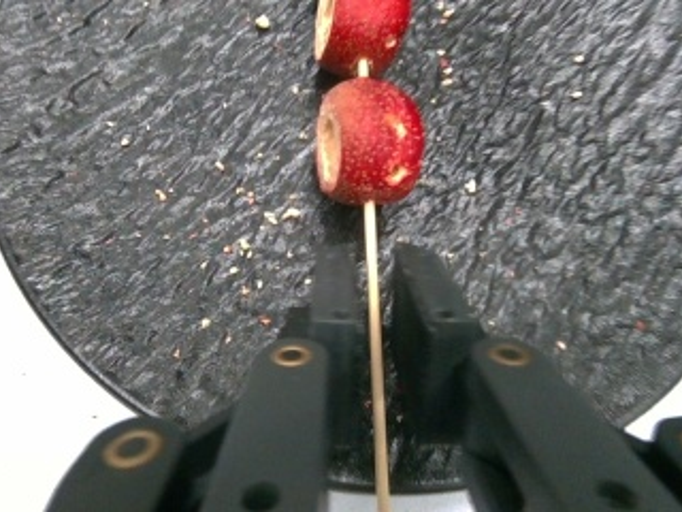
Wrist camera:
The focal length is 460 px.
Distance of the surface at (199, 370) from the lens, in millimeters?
100 millimeters
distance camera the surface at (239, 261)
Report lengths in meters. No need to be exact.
0.12 meters
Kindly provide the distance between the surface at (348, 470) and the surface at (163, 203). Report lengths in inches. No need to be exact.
3 inches
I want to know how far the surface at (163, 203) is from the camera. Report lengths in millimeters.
117 millimeters
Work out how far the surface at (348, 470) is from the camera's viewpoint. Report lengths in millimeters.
82 millimeters
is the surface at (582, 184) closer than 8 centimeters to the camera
no
